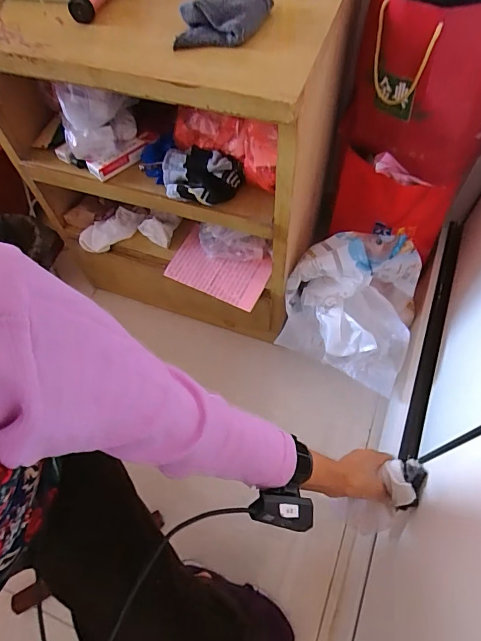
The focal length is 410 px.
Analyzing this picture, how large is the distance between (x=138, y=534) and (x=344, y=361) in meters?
0.499

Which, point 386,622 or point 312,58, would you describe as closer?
point 312,58

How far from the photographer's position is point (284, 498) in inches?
17.83

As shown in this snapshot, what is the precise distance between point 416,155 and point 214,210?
37.7 cm

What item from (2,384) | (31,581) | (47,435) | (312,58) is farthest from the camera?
(31,581)

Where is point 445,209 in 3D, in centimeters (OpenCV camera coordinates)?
(40.5, -22.0, 81.4)

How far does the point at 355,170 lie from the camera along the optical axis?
808mm

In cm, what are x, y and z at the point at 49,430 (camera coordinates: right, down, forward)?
(-10.0, 5.7, 21.4)

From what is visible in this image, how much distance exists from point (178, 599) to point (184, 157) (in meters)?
0.627

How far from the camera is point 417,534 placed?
2.477ft

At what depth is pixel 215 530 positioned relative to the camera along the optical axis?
40.20 inches

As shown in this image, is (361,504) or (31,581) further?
(31,581)

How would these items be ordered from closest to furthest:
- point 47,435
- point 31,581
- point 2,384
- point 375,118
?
point 2,384, point 47,435, point 375,118, point 31,581

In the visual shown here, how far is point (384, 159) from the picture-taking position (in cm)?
77.1

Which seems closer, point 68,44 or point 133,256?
point 68,44

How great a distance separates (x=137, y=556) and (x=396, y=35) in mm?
762

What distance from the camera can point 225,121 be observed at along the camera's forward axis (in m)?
0.656

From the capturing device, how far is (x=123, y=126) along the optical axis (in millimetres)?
720

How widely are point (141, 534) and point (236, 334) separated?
0.636 metres

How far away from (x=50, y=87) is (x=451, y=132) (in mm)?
699

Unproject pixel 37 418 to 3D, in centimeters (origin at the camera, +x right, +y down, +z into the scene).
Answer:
(-9.9, 4.7, 20.0)

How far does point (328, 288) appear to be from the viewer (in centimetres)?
80.6

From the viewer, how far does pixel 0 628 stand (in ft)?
2.461
